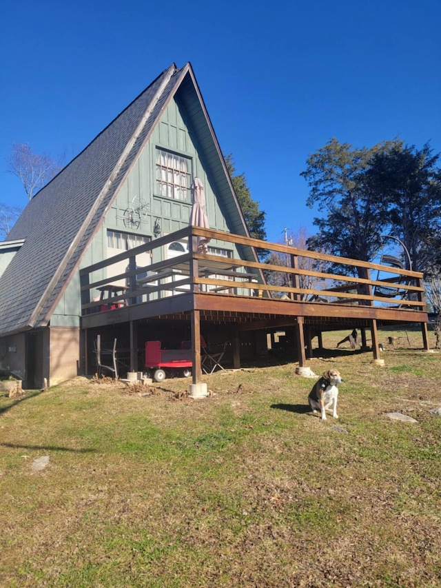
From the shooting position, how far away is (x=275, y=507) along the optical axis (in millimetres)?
3629

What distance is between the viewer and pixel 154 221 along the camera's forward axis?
44.9 ft

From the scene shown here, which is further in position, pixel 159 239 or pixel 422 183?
pixel 422 183

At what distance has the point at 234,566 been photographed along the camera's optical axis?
9.46 ft

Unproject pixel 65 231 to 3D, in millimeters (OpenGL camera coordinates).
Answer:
(-4581, 1828, -12789)

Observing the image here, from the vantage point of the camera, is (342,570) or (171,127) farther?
(171,127)

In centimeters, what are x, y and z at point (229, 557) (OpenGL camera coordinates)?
(6, -181, -298)

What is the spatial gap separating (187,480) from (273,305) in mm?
5608

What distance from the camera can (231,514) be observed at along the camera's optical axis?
11.6 feet

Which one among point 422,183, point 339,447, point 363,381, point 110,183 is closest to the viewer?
point 339,447

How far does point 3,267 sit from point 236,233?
9078 millimetres

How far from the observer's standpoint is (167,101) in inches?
544

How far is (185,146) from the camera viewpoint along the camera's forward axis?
1498cm

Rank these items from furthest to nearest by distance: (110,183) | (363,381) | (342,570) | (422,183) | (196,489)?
(422,183) → (110,183) → (363,381) → (196,489) → (342,570)

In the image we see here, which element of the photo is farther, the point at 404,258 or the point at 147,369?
the point at 404,258

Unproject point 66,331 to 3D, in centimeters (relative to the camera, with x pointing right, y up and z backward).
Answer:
(-379, -92, -1067)

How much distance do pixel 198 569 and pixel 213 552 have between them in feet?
0.68

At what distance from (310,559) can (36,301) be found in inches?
364

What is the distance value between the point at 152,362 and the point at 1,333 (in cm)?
438

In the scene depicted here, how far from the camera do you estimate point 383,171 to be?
94.3 ft

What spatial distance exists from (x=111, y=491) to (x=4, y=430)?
10.0ft

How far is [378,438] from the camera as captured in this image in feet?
16.9

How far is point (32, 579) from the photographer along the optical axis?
2.86 m
